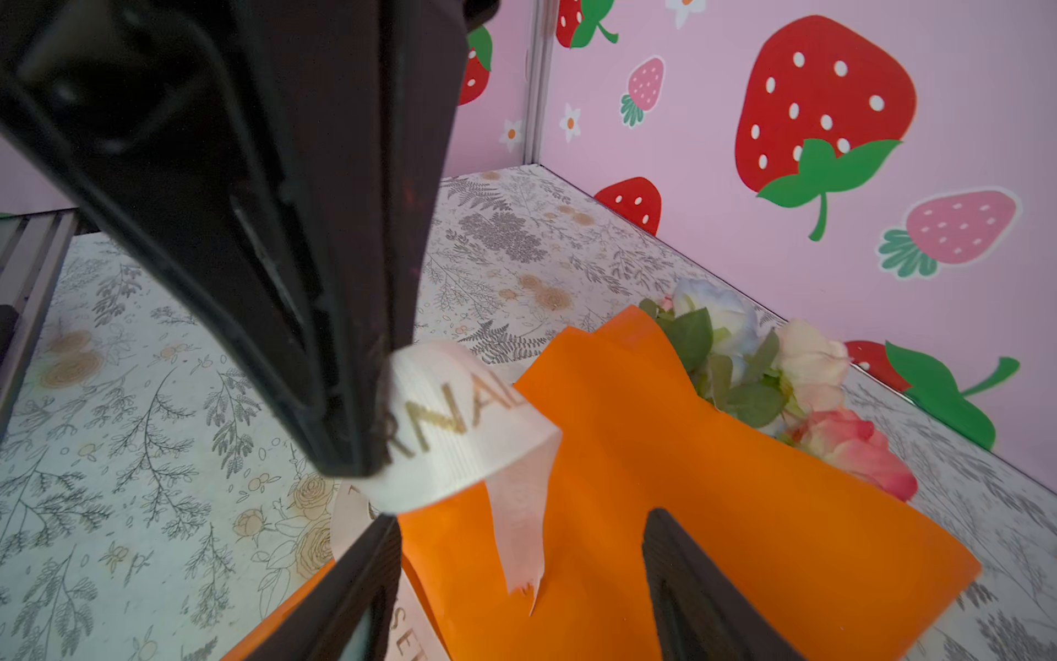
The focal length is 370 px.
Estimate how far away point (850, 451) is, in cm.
27.3
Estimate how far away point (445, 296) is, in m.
0.44
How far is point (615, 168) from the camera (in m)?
0.67
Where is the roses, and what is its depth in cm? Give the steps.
Location: (812, 367)
Endpoints: (812, 326), (813, 411)
Apparent span = √((813 - 812)² + (411 - 326)²) = 85 px
True span ≈ 6.7 cm
Distance from the camera = focal length · true span / apparent span = 370 · 6.7 / 85 = 29.2 cm
